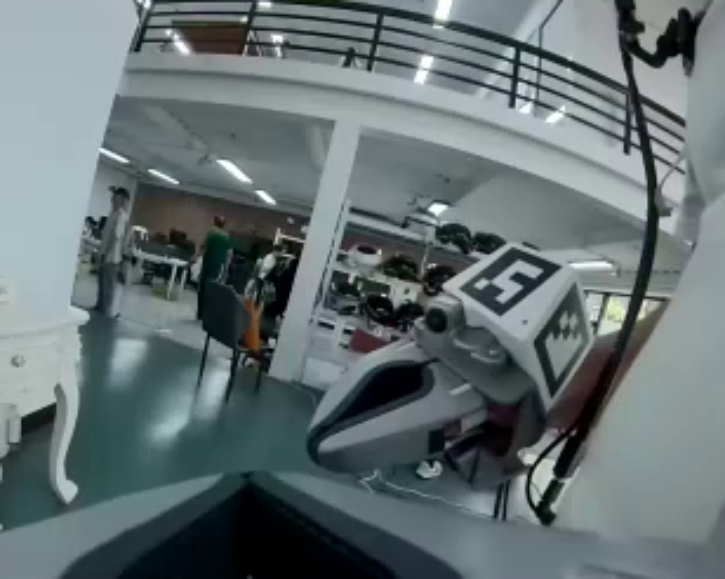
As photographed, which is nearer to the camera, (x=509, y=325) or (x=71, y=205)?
(x=509, y=325)

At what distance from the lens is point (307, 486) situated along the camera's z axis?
97 millimetres

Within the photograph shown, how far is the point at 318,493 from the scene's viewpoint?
94 millimetres

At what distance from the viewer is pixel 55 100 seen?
59.9 cm

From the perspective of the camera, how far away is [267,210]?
4467mm

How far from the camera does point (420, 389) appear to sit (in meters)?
0.227

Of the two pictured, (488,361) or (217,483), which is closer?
(217,483)

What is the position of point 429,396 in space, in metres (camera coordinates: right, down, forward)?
(0.042, 0.064, 0.220)

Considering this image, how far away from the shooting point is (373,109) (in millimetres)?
2787

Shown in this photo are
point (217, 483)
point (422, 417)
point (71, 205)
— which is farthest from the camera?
point (71, 205)

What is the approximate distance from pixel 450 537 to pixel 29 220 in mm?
1031

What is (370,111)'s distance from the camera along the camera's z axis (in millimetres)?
2785

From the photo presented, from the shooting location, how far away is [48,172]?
2.124 feet

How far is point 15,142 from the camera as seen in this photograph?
516mm

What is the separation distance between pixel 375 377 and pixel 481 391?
0.067m

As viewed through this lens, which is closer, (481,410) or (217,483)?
(217,483)

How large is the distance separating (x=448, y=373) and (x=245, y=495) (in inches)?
6.65

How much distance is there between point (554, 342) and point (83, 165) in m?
1.120

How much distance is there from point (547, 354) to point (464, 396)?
0.178 ft

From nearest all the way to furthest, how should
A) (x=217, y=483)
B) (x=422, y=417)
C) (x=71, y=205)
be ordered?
1. (x=217, y=483)
2. (x=422, y=417)
3. (x=71, y=205)

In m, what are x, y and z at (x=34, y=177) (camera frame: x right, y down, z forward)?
(-0.776, -0.303, 0.605)

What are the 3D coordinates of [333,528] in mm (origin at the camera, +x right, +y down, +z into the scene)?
(-4, 56, 75)

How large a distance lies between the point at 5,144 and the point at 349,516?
944 mm
